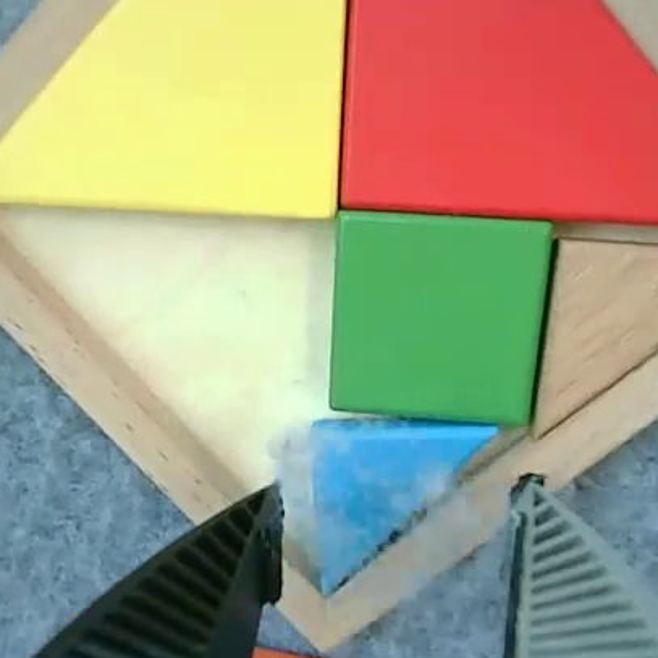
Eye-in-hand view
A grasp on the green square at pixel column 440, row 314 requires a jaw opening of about 3.5 cm.
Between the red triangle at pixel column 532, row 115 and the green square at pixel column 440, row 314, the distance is 3.3 cm.
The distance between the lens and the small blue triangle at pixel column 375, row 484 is 12.7 cm.
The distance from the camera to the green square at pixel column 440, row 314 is 12.3 cm.
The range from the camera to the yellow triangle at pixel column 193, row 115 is 12.0 cm.
